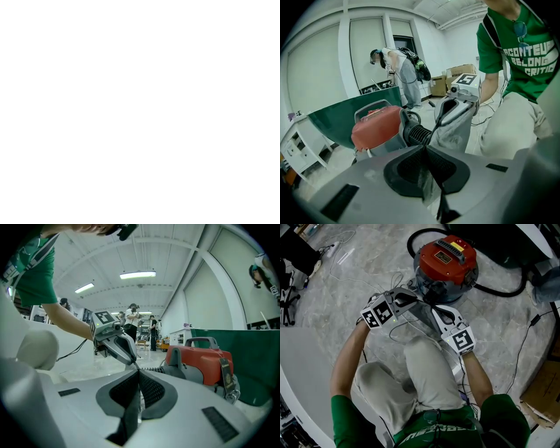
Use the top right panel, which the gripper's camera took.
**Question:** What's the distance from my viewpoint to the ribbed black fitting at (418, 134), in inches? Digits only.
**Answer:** 6.0

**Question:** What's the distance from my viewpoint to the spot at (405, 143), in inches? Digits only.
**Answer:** 7.4

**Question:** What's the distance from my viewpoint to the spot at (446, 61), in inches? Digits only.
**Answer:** 81.0

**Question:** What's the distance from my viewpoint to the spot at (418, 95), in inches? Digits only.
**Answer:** 46.5

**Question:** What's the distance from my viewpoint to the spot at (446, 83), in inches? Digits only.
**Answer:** 55.3

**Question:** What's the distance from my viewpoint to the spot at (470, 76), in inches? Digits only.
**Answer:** 6.8

